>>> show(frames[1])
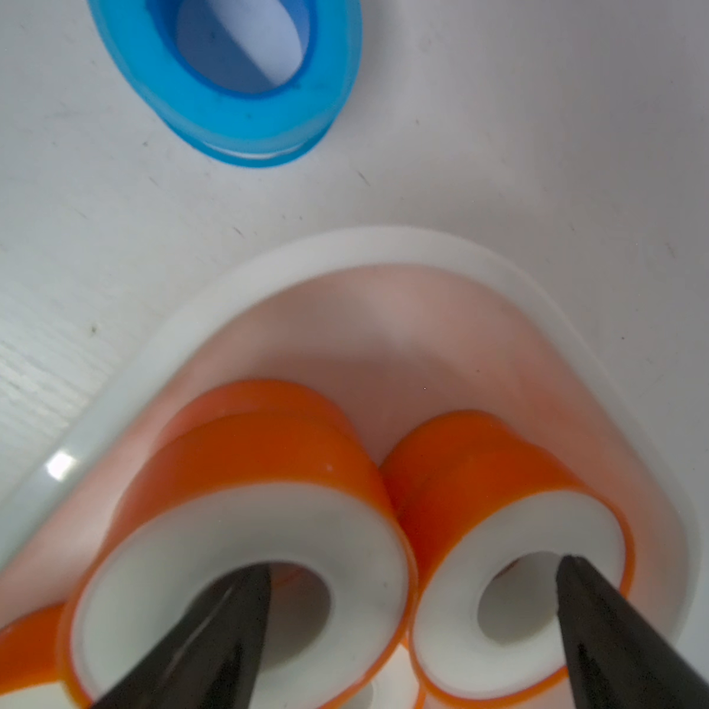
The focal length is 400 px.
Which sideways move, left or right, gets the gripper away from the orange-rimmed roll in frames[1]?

left

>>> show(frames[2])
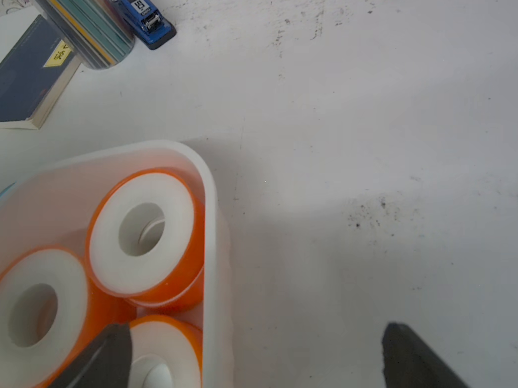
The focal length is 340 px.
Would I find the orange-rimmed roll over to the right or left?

left

